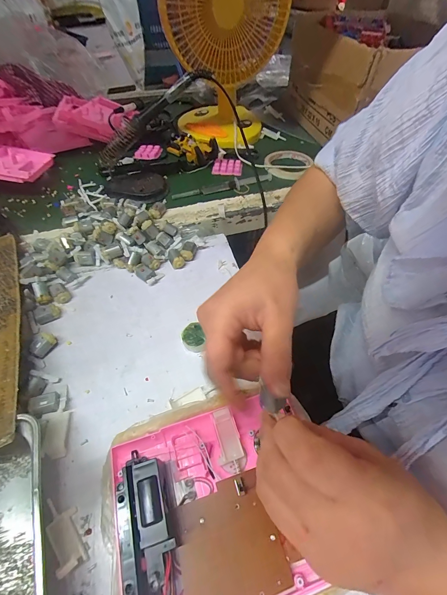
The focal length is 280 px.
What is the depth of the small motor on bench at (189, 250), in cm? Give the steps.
Endpoints: (188, 240), (188, 261)
Physical size ≈ 3.1 cm
Size in pixels = 261 - 240 = 21 px
Distance = focal length × physical size / size in pixels = 280 × 3.1 / 21 = 41.3 cm
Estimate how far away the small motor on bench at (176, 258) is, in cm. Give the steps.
Endpoints: (170, 249), (181, 268)
Physical size ≈ 3.3 cm
Size in pixels = √((181 - 170)² + (268 - 249)²) = 22 px
Distance = focal length × physical size / size in pixels = 280 × 3.3 / 22 = 42.0 cm
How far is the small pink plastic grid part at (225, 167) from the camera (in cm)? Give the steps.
Endpoints: (212, 165), (242, 168)
Physical size ≈ 6.0 cm
Size in pixels = √((242 - 212)² + (168 - 165)²) = 30 px
Distance = focal length × physical size / size in pixels = 280 × 6.0 / 30 = 56.0 cm
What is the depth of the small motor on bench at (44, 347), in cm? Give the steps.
Endpoints: (32, 355), (52, 334)
Physical size ≈ 3.4 cm
Size in pixels = √((52 - 32)² + (355 - 334)²) = 29 px
Distance = focal length × physical size / size in pixels = 280 × 3.4 / 29 = 32.8 cm
